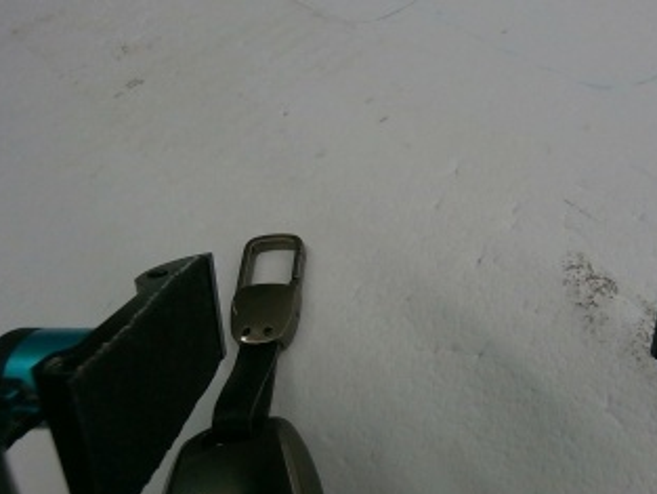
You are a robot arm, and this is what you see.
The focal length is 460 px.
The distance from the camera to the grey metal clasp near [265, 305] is 14.3 cm.
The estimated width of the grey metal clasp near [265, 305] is 2.1 cm.
